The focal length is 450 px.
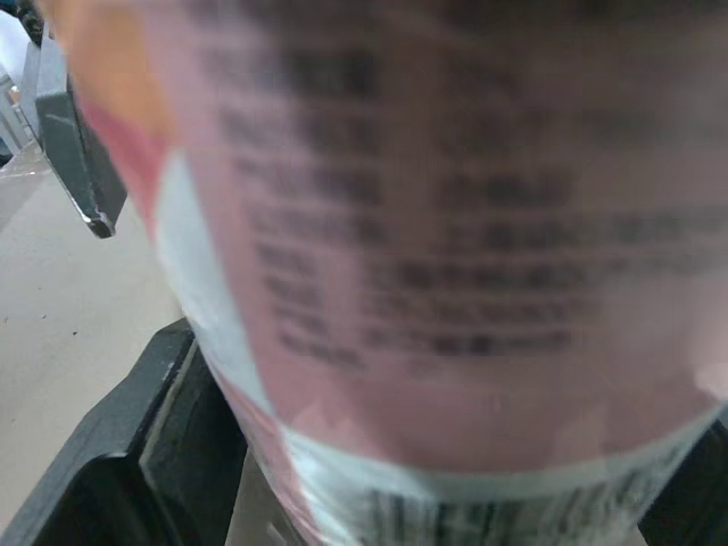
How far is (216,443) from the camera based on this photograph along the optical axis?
2.58 inches

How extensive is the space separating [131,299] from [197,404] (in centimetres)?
8.4

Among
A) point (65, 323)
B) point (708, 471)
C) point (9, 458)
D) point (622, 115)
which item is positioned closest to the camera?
point (622, 115)

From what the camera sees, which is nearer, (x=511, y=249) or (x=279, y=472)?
(x=511, y=249)

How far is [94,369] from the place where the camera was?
0.112 m

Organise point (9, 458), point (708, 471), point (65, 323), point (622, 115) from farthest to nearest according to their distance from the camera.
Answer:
point (65, 323), point (9, 458), point (708, 471), point (622, 115)

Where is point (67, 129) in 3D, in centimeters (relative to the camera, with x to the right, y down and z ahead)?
(-6.8, -3.3, 10.0)

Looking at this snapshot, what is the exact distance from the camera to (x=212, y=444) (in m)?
0.064

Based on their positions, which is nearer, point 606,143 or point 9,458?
point 606,143

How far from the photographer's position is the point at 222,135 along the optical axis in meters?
0.041

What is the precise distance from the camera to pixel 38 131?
0.098m

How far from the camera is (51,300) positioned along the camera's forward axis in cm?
13.1

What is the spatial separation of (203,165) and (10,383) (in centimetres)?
10.1

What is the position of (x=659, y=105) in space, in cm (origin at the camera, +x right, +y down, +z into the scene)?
(2.4, -1.4, 3.6)

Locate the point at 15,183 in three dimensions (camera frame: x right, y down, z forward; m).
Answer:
(-0.146, -0.038, 0.183)

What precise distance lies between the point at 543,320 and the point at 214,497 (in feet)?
0.174

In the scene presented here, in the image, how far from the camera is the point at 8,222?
0.530ft

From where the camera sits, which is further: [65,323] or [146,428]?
[65,323]

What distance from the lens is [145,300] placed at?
130 millimetres

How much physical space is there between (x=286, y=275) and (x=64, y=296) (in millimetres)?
121

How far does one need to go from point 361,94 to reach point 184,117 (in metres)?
0.017

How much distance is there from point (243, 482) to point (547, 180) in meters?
0.070

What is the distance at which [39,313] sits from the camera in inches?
5.01
